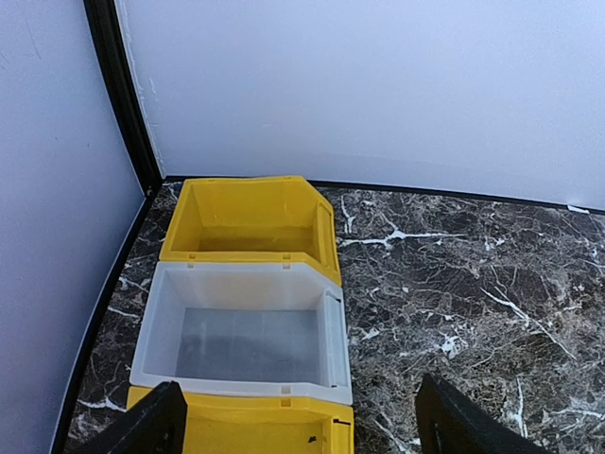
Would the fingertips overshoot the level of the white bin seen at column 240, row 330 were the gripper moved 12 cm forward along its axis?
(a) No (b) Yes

(a)

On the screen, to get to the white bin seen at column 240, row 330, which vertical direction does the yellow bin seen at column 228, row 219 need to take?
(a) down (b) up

(a)

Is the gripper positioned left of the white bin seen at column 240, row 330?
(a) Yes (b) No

(b)

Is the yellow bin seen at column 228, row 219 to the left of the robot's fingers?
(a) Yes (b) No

(a)

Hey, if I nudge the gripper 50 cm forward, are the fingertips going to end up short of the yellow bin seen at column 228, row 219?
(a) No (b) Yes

(a)

